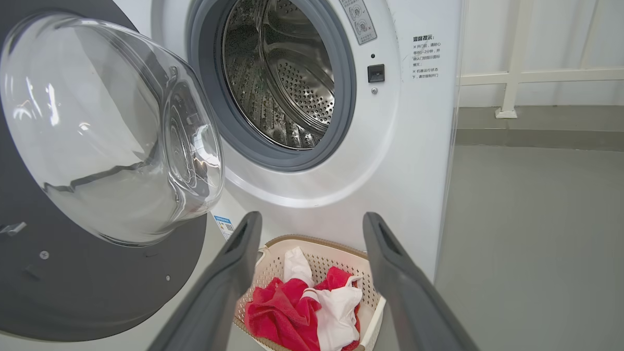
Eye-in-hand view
Query: what depth is pixel 494,308 at
(in cm)
Result: 48.7 cm
Query: Tell me the distance between the camera and pixel 361,132. (in cm)
Result: 39.9 cm
Query: Tell me if pixel 112,193 is nearer to the camera than 60 cm.
Result: yes
Query: Say which is more distant from the camera: pixel 249,177 or pixel 69,74.
Result: pixel 249,177
Query: Estimate the distance from the camera to pixel 182,246. (in cm)
Result: 37.7 cm
Query: Range to pixel 352,146? (in cm)
Result: 41.9 cm
Query: Estimate the real-world distance between pixel 361,132 and pixel 69,74. (in cm)
Result: 35.4 cm
Query: Judging from the image, how far is pixel 182,246 from pixel 249,177? (in cm)
Result: 22.8 cm
